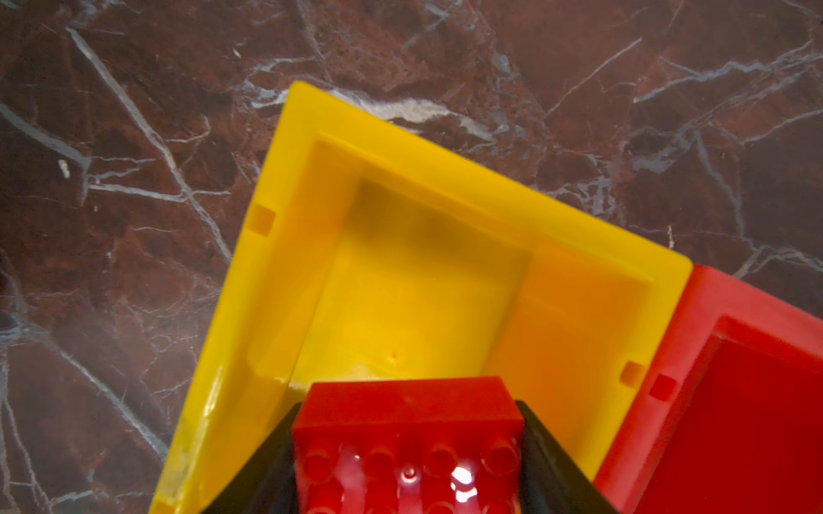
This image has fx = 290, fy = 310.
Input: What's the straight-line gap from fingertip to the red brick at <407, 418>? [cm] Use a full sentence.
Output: The straight-line distance between the gripper tips and the red brick at <407, 418> is 3 cm.
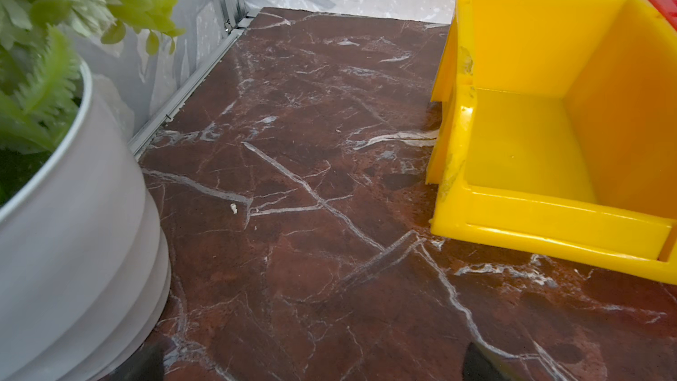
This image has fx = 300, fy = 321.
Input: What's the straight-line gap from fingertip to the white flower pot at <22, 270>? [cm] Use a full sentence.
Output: The straight-line distance between the gripper tips and the white flower pot at <22, 270> is 8 cm.
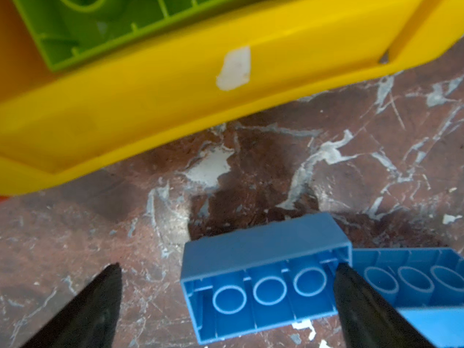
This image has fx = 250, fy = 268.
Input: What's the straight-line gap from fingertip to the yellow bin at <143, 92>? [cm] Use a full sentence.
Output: The straight-line distance between the gripper tips and the yellow bin at <143, 92> is 8 cm.
